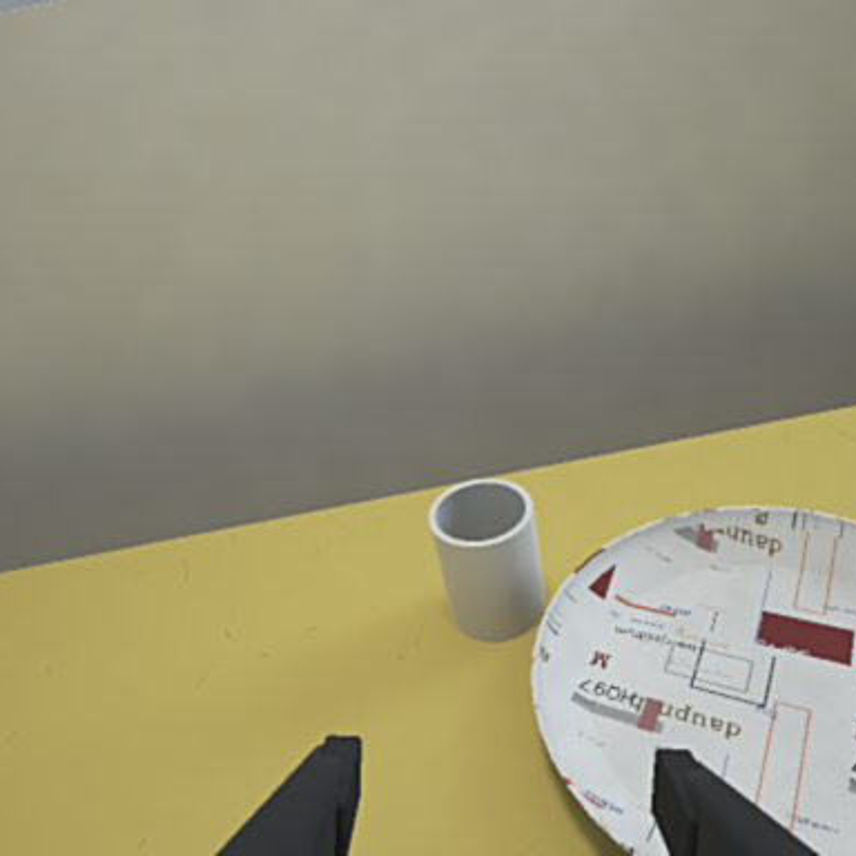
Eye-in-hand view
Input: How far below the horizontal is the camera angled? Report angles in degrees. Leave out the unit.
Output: 32
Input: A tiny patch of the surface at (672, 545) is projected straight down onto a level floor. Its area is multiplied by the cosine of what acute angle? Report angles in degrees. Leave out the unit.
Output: 39
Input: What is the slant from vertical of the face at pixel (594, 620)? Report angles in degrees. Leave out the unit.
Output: 60
